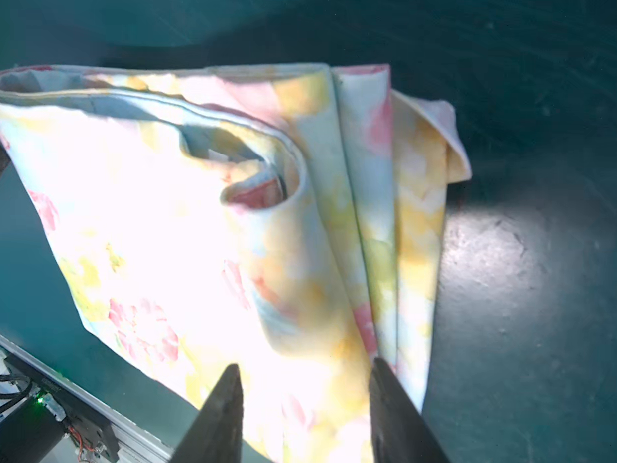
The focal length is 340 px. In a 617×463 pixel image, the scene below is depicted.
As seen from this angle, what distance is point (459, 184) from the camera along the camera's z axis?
0.110 metres

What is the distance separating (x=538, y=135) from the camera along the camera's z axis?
95mm

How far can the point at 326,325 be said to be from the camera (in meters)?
0.103

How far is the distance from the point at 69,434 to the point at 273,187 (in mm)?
507

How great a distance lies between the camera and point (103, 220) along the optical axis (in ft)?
0.501

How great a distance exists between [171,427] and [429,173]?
1.068ft

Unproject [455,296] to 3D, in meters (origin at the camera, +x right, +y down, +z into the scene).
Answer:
(0.055, 0.022, 0.131)

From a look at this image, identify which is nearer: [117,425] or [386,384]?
[386,384]

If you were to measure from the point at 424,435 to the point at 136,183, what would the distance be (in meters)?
0.117

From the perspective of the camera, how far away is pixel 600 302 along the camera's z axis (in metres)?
0.110

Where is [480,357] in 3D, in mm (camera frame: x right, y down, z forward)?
(67, 45, 140)

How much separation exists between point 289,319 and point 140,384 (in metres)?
0.270

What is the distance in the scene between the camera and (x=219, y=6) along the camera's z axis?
115mm

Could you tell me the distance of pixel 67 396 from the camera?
0.412 m

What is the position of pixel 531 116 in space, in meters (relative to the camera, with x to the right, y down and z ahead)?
(0.063, -0.031, 0.093)

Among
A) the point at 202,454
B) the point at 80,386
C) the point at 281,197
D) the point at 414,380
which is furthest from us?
the point at 80,386

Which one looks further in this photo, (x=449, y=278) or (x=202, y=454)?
(x=449, y=278)

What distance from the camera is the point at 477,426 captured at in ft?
0.516

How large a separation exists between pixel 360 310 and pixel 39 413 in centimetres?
48.3

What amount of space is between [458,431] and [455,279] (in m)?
0.077

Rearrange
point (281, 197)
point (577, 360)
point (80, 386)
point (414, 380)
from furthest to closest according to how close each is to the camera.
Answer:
point (80, 386) → point (414, 380) → point (577, 360) → point (281, 197)

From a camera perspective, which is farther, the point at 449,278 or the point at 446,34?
the point at 449,278

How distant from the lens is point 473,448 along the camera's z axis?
0.541 feet
